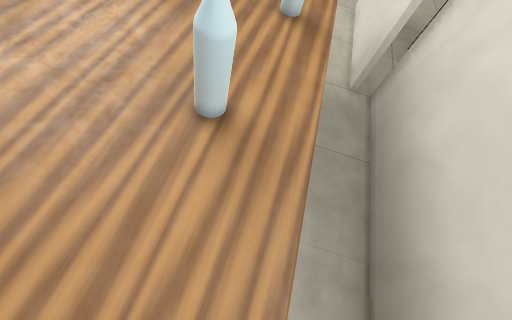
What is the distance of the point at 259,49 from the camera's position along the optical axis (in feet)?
2.17

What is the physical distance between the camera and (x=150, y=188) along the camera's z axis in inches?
16.53

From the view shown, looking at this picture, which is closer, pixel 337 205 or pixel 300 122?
pixel 300 122

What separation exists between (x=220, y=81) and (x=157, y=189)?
0.701 feet

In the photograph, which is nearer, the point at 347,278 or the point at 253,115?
the point at 253,115

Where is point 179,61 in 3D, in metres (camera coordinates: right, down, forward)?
(-0.178, -0.229, 0.581)

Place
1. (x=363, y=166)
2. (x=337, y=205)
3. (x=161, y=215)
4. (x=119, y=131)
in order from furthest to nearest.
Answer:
(x=363, y=166)
(x=337, y=205)
(x=119, y=131)
(x=161, y=215)

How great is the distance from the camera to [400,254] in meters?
1.03

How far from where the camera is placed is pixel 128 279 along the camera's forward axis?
1.148 feet

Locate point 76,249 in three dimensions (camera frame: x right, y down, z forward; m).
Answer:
(-0.255, 0.127, 0.355)

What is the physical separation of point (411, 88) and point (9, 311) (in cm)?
165.6

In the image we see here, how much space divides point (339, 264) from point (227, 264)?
3.203ft

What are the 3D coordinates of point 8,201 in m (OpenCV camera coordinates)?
(-0.364, 0.061, 0.369)

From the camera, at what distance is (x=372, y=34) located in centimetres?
173.9

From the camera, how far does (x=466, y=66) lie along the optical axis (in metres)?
1.01

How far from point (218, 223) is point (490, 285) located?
0.77 m

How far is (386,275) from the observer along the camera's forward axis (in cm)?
107.6

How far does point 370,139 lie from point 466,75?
678 millimetres

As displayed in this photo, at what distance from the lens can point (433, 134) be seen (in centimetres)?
107.4

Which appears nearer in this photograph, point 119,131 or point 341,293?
point 119,131

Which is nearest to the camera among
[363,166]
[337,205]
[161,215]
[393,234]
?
[161,215]

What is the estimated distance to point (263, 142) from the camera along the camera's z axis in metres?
0.51

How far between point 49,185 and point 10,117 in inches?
6.24
